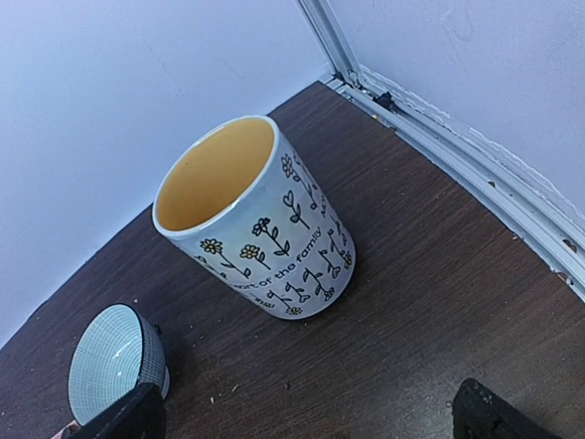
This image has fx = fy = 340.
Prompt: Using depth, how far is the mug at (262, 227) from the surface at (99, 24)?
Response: 37.8 cm.

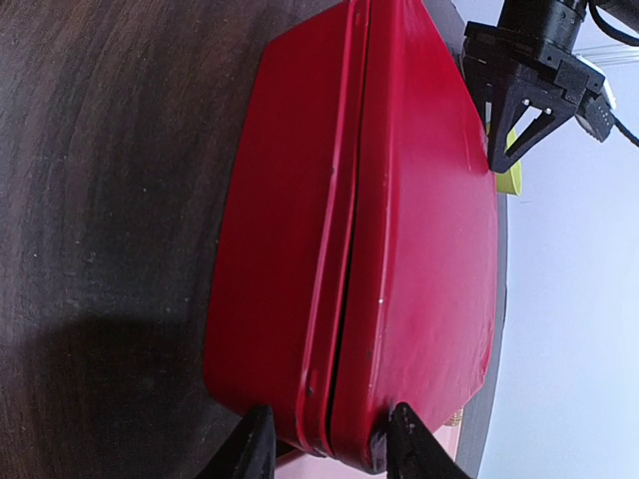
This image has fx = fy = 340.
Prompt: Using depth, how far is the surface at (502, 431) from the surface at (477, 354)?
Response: 54.6 cm.

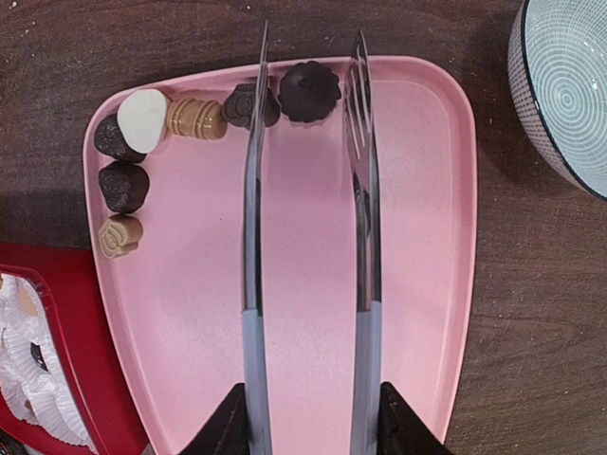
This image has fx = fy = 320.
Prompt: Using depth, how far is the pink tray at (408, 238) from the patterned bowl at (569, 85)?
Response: 13.4 cm.

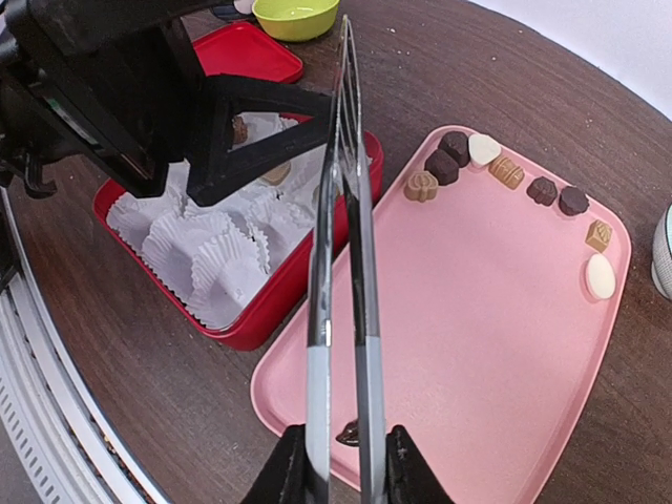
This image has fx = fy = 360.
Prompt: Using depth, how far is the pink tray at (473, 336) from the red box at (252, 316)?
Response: 15.6 cm.

